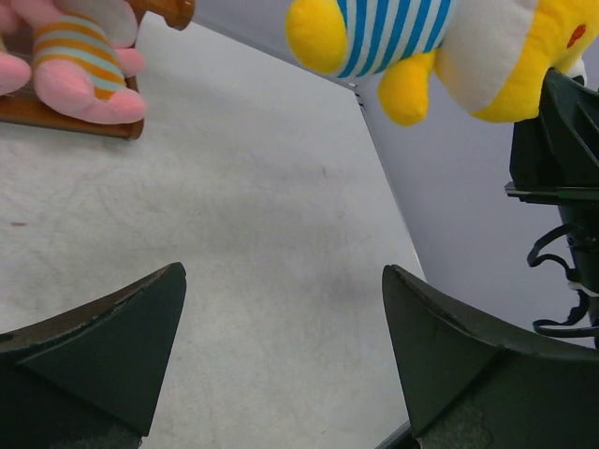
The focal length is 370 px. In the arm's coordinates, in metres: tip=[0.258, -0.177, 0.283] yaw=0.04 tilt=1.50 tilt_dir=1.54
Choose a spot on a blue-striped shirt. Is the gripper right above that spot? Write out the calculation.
Blue-striped shirt: pixel (387, 30)
Going straight down, the gripper lands at: (81, 371)
Offset right in the picture ≈ 0.019 m
Offset up in the picture ≈ 0.133 m
Picture right, in the arm's axes = (cos(yaw), sin(yaw)) = (cos(0.04), sin(0.04)) = (0.999, 0.040)
Picture up, in the arm's axes = (-sin(yaw), cos(yaw)) = (-0.040, 0.999)
Move = offset right × picture right + offset up × picture up = 0.019 × (0.999, 0.040) + 0.133 × (-0.040, 0.999) = (0.014, 0.134) m
Goal = tip + move = (0.258, -0.177) + (0.014, 0.134) = (0.272, -0.043) m
Distance to move = √(0.014² + 0.134²) = 0.135 m
Lined up (within 0.02 m)? 0.135 ≥ 0.02, so no
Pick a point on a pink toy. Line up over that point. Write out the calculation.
Pink toy: pixel (84, 37)
Going straight down, the gripper lands at: (81, 371)
Offset right in the picture ≈ -0.110 m
Offset up in the picture ≈ 0.257 m
Picture right, in the arm's axes = (cos(yaw), sin(yaw)) = (cos(0.04), sin(0.04)) = (0.999, 0.040)
Picture up, in the arm's axes = (-sin(yaw), cos(yaw)) = (-0.040, 0.999)
Move = offset right × picture right + offset up × picture up = -0.110 × (0.999, 0.040) + 0.257 × (-0.040, 0.999) = (-0.120, 0.252) m
Goal = tip + move = (0.258, -0.177) + (-0.120, 0.252) = (0.138, 0.075) m
Distance to move = √((-0.120)² + 0.252²) = 0.279 m
Lined up before the move (within 0.02 m)? 0.279 ≥ 0.02, so no
